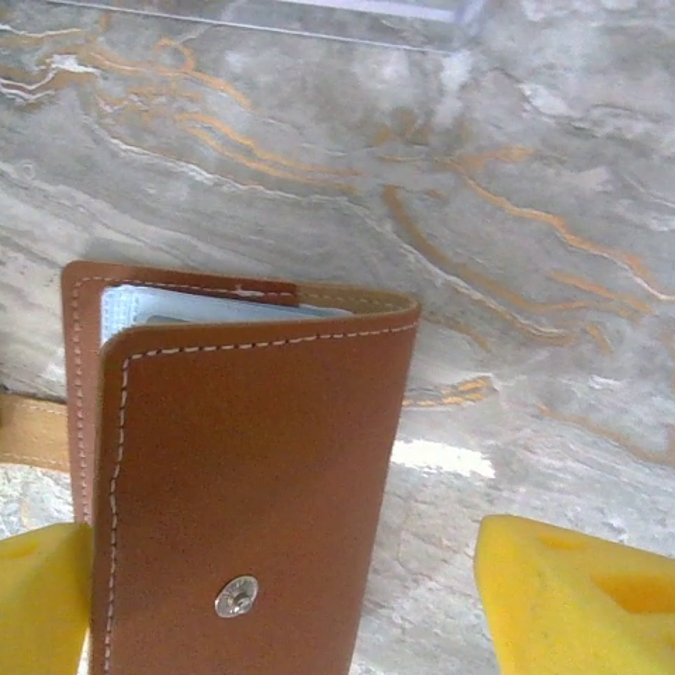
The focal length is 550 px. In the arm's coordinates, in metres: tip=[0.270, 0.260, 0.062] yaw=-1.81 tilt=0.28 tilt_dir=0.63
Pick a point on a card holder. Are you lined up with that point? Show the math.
Card holder: at (252, 450)
Where the gripper would land: (295, 523)
Offset right in the image ≈ -0.005 m
Offset up in the image ≈ 0.018 m
Image right, in the arm's axes = (cos(yaw), sin(yaw)) = (cos(-1.81), sin(-1.81)) = (-0.237, -0.972)
Image up, in the arm's axes = (-sin(yaw), cos(yaw)) = (0.972, -0.237)
Move = offset right × image right + offset up × image up = -0.005 × (-0.237, -0.972) + 0.018 × (0.972, -0.237) = (0.019, 0.001) m
Goal = tip + move = (0.270, 0.260) + (0.019, 0.001) = (0.289, 0.261) m
Distance to move = √(0.019² + 0.001²) = 0.019 m
Lined up (within 0.02 m)? 0.019 < 0.02, so yes
